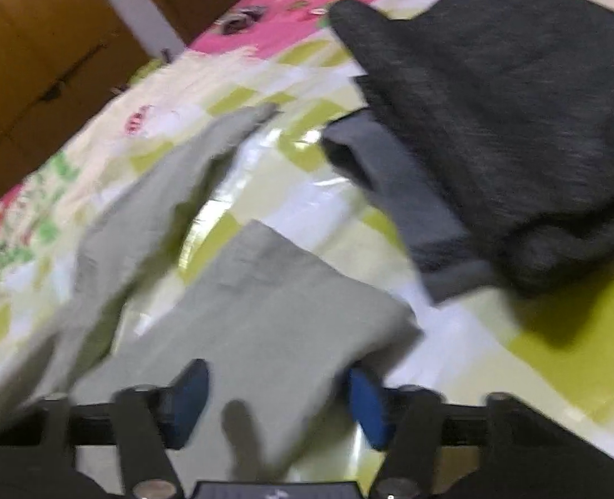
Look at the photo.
Between the surface at x=107, y=5 and the surface at x=240, y=81, which is nearer the lens? Reply in plain English.
It's the surface at x=240, y=81.

How far into the scene is the surface at x=395, y=63, counting from the camera? Reply in plain English.
About 0.172 m.

How far back from the lens is the surface at x=484, y=72? Reply in plain English.
The surface at x=484, y=72 sits about 0.202 m away.

how far away is the surface at x=230, y=71 from the camera in this shot
Reply in plain English.
I'd say 0.573 m.

What is the distance between the camera and the surface at x=353, y=201? Reply in plain English.
Looks like 0.249 m.

Along the viewing direction, how far away is the surface at x=29, y=221? Reply in plain English.
Roughly 0.734 m from the viewpoint.

how far away is the surface at x=240, y=81 from the surface at x=395, y=63
Reply in plain English.
About 0.394 m, straight-line.

